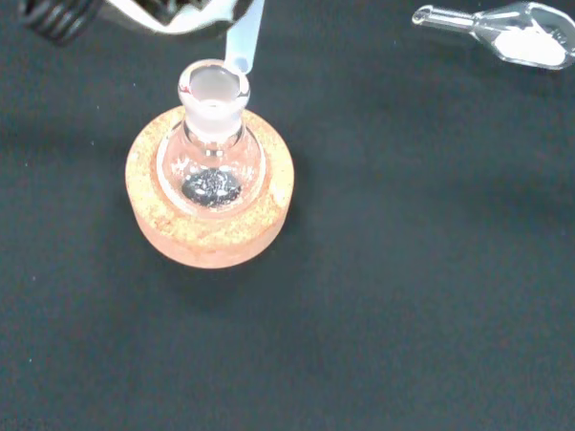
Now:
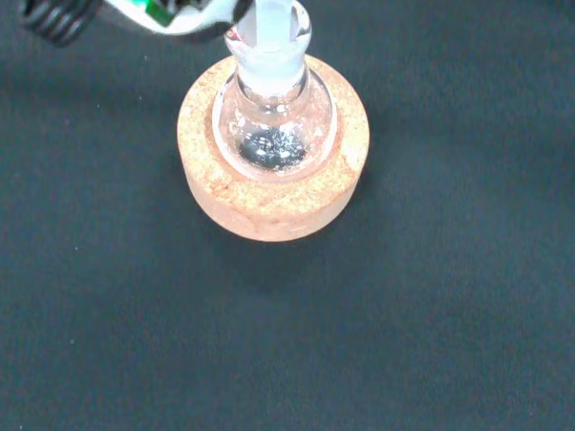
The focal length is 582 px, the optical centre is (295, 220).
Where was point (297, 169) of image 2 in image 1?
[231, 206]
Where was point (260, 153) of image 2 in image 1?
[199, 192]
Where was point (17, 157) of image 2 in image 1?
out of view
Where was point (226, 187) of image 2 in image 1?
[169, 223]
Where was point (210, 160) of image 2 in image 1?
[155, 199]
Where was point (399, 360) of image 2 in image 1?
[321, 370]
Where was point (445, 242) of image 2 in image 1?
[362, 267]
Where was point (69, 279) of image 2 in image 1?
[27, 305]
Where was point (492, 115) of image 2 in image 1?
[402, 157]
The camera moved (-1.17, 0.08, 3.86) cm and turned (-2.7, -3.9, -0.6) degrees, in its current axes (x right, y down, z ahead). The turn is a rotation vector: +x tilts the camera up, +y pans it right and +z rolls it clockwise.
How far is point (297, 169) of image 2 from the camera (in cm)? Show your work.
Same point in image 1: (231, 206)
Lens distortion: small
With the camera's turn undone = (231, 206) rotated by (2.7, 3.9, 0.6) degrees = (271, 178)
Parallax in x = 271 - 297 = -26 px
Pixels from centre = 271 - 295 = -24 px
Depth = (focal length × move right - pixels from centre × move ahead) / parallax = (582 × (-1.17) - (-24) × 3.86) / (-26) = (-680.94 - (-92.64)) / (-26) = -588.3 / (-26) = 22.6 cm
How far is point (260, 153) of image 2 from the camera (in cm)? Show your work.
Same point in image 1: (199, 192)
Lens distortion: small
With the camera's turn undone = (199, 192) rotated by (2.7, 3.9, 0.6) degrees = (239, 164)
Parallax in x = 239 - 260 = -21 px
Pixels from centre = 239 - 295 = -56 px
Depth = (focal length × move right - pixels from centre × move ahead) / parallax = (582 × (-1.17) - (-56) × 3.86) / (-21) = (-680.94 - (-216.16)) / (-21) = -464.78 / (-21) = 22.1 cm
